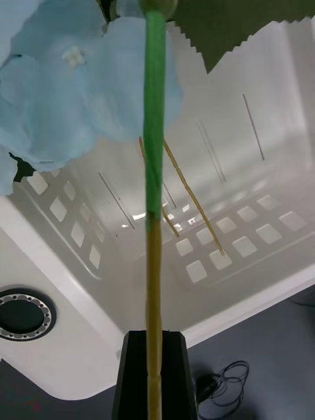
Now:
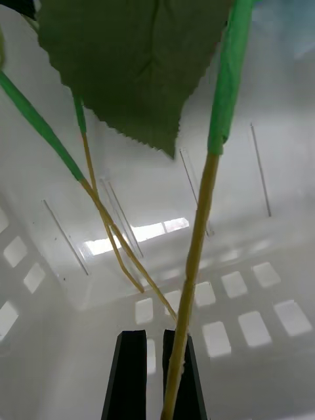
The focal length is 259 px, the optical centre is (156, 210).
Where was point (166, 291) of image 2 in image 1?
[197, 231]
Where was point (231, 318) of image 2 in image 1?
[251, 233]
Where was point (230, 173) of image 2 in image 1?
[232, 132]
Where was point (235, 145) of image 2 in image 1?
[234, 111]
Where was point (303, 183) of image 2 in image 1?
[283, 133]
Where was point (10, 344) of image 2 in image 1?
[101, 272]
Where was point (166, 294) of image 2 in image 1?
[197, 233]
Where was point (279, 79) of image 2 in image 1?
[258, 61]
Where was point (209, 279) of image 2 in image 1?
[228, 215]
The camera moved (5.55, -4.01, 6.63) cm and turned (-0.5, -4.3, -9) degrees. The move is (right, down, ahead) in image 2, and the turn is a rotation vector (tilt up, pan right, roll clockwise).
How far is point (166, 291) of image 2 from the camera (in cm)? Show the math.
In image 1: (197, 231)
Lens distortion: small
With the camera's turn undone = (197, 231) rotated by (0.5, 4.3, 9) degrees = (213, 237)
Disparity in y = 237 − 291 = -54 px
Pixels from centre = 237 − 210 = 27 px
Depth = (focal length × move down − pixels from centre × move ahead) / disparity = (259 × (-4.01) − 27 × 6.63) / (-54) = (-1038.59 − 179.01) / (-54) = -1217.6 / (-54) = 22.5 cm
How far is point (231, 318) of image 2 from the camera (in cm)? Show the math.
In image 1: (251, 233)
Lens distortion: small
With the camera's turn undone = (251, 233) rotated by (0.5, 4.3, 9) degrees = (269, 248)
Disparity in y = 248 − 318 = -70 px
Pixels from centre = 248 − 210 = 38 px
Depth = (focal length × move down − pixels from centre × move ahead) / disparity = (259 × (-4.01) − 38 × 6.63) / (-70) = (-1038.59 − 251.94) / (-70) = -1290.53 / (-70) = 18.4 cm
